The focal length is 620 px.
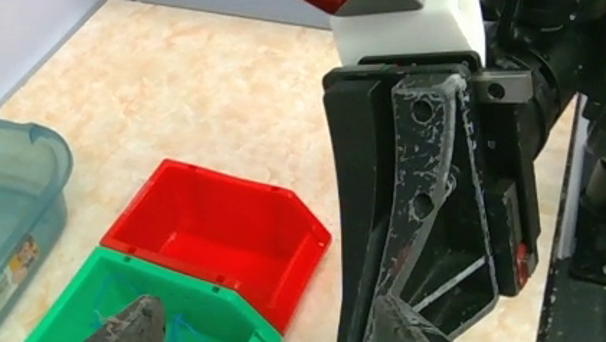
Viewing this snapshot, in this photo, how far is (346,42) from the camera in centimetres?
24.0

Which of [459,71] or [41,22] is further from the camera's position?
[41,22]

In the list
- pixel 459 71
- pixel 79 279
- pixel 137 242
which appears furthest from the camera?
pixel 137 242

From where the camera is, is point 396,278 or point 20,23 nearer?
point 396,278

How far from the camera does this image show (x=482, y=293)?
25.5 cm

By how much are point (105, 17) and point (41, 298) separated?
51.6 cm

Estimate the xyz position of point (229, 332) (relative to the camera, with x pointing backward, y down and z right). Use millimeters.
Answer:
(-534, 143, -65)

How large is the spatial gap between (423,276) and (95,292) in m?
0.384

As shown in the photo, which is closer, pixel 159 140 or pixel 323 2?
pixel 323 2

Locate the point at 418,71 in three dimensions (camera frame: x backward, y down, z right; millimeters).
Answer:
(-227, -35, 40)

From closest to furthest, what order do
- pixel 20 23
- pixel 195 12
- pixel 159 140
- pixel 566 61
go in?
1. pixel 566 61
2. pixel 159 140
3. pixel 20 23
4. pixel 195 12

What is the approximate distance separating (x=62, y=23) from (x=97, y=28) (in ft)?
0.174

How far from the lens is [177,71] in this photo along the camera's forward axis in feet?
2.820

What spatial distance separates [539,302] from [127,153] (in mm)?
485

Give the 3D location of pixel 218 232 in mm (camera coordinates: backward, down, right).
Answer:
(-642, 64, -89)

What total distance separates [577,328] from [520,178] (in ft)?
1.254

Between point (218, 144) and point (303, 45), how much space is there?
221mm

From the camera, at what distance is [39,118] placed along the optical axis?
804 mm

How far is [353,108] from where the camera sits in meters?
0.232

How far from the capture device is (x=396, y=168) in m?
0.225

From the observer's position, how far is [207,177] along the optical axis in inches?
23.76

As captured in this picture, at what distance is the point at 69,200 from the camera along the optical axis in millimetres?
696

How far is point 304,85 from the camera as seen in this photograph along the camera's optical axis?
821mm
